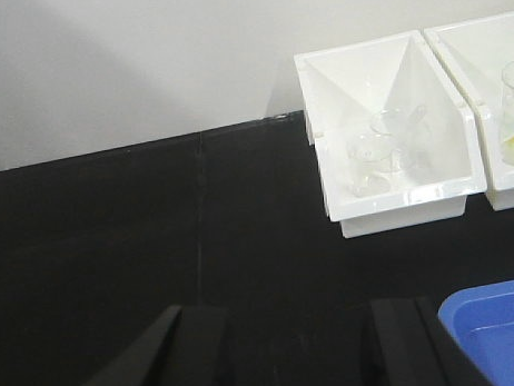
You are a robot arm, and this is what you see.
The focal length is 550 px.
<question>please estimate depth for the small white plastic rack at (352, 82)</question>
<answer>About 67.9 cm.</answer>
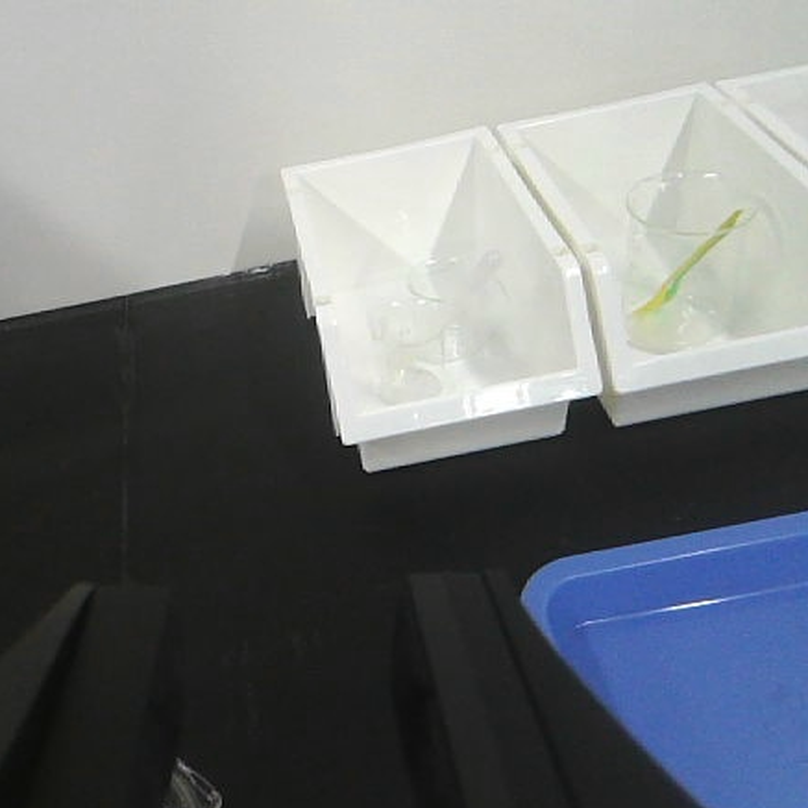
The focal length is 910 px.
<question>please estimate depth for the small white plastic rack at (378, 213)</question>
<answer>About 68.0 cm.</answer>
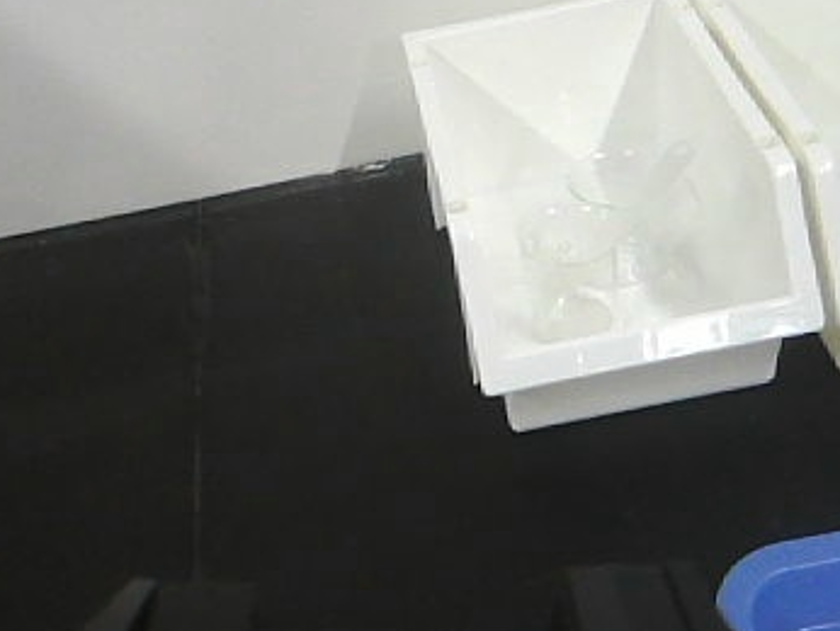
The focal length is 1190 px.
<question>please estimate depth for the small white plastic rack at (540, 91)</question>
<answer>About 67.9 cm.</answer>
